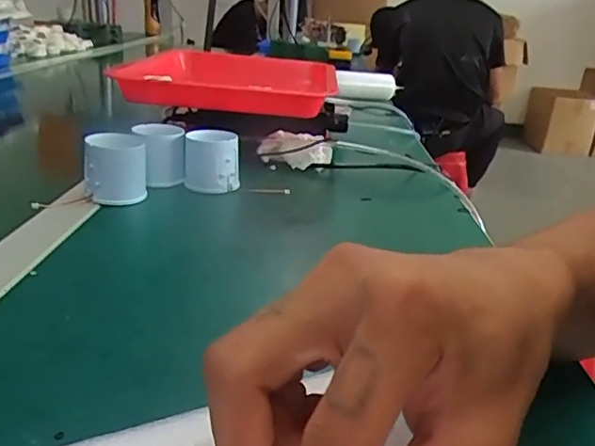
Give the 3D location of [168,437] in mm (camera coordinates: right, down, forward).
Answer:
(-47, 78, 200)

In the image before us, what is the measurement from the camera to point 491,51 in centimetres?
176.6

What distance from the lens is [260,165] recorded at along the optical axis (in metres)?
0.636

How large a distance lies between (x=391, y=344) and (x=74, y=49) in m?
1.600

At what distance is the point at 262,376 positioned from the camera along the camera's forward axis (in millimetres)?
151

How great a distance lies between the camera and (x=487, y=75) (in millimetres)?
1799

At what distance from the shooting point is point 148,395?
0.885 ft

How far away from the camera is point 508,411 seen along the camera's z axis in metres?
0.156

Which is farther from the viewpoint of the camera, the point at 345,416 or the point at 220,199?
the point at 220,199

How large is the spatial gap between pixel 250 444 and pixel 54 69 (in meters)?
1.427

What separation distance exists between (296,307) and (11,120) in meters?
1.152

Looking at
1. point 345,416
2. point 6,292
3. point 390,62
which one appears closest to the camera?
point 345,416

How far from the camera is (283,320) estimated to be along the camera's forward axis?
0.508 feet

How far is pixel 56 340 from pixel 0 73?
1.045 m

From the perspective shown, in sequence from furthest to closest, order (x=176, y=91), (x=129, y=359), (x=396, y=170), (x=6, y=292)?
(x=396, y=170)
(x=176, y=91)
(x=6, y=292)
(x=129, y=359)

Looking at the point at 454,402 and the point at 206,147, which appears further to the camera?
the point at 206,147

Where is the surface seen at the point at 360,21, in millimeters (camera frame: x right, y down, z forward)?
(292, -939, 2536)

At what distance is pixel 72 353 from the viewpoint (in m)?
0.292

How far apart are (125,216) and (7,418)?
260 millimetres

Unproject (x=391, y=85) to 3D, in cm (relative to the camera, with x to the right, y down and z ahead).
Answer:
(20.2, -29.6, 117.0)

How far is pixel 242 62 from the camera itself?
900 mm

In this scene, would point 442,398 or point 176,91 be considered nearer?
point 442,398

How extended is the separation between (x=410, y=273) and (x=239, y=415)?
0.060 m
